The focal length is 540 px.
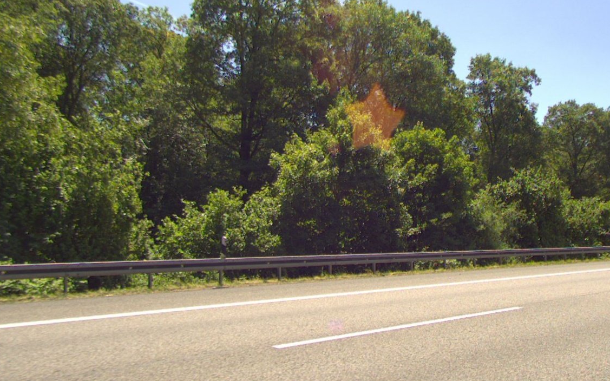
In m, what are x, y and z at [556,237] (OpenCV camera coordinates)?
(15.47, 2.77, 32.17)

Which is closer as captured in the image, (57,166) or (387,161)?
(57,166)

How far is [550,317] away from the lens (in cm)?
882

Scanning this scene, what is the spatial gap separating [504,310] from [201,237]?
12174 mm

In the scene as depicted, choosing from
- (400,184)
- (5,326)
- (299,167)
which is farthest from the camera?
(400,184)

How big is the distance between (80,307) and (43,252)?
263 inches

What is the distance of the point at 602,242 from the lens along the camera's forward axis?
34233 mm

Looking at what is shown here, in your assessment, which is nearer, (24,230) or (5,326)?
(5,326)

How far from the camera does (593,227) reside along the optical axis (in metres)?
36.5

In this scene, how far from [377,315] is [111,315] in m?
4.49

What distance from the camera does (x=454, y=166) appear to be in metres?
28.1

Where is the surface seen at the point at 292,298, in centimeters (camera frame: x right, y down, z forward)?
(-26, 222, 1140)

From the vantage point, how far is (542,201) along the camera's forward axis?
103 feet

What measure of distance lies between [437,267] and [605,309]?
10482mm

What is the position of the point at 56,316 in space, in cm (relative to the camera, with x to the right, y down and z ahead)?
(-413, 203, 905)

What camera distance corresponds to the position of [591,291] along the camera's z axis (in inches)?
500

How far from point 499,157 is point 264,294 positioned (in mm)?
60838

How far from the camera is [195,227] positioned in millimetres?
19263

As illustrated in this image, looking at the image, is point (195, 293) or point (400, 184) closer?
point (195, 293)

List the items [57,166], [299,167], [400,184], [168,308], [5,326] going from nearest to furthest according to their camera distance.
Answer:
[5,326] → [168,308] → [57,166] → [299,167] → [400,184]

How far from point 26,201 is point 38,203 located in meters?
0.30

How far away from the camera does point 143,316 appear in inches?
355

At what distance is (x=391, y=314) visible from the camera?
917 centimetres
